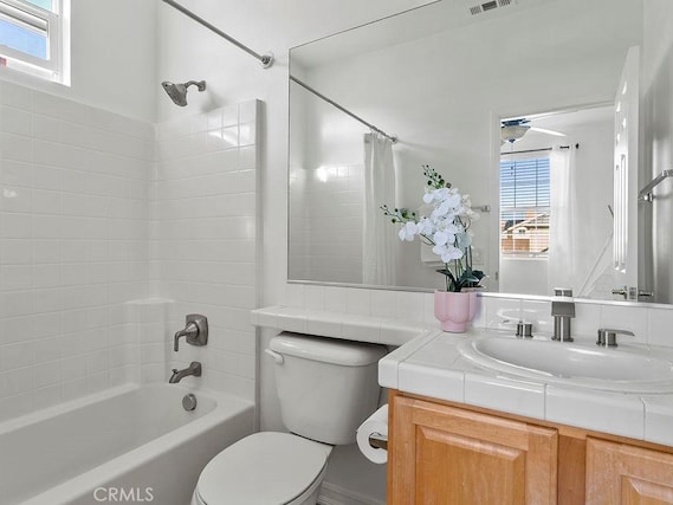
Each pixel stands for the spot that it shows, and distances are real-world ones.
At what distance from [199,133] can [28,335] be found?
120 centimetres

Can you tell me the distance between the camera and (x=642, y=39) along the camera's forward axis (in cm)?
117

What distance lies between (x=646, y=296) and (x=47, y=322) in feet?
7.58

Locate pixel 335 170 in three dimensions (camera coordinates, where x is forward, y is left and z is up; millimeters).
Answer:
(1730, 5, 356)

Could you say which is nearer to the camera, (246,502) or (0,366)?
(246,502)

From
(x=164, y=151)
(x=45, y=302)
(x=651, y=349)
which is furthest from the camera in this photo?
(x=164, y=151)

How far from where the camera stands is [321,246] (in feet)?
5.76

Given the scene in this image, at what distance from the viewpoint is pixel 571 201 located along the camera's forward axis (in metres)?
1.25

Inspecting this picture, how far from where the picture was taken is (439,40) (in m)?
1.49

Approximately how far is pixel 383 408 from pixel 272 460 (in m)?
0.52

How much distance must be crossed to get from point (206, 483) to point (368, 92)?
152cm

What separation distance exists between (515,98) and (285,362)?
1259 millimetres

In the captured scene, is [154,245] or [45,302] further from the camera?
[154,245]

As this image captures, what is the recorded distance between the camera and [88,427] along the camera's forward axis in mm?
1830

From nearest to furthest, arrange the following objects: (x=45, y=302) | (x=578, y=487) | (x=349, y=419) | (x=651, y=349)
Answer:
(x=578, y=487)
(x=651, y=349)
(x=349, y=419)
(x=45, y=302)

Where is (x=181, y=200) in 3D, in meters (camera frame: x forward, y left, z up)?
(2.12, 0.82, 0.28)

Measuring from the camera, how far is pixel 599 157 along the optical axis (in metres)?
1.21

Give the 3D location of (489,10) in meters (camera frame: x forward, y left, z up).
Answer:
(1.39, -0.54, 0.85)

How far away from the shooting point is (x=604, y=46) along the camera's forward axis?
121cm

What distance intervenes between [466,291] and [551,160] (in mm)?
501

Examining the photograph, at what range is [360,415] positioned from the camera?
145 cm

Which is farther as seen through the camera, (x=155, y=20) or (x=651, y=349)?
(x=155, y=20)

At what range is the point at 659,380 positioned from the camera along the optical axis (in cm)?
77
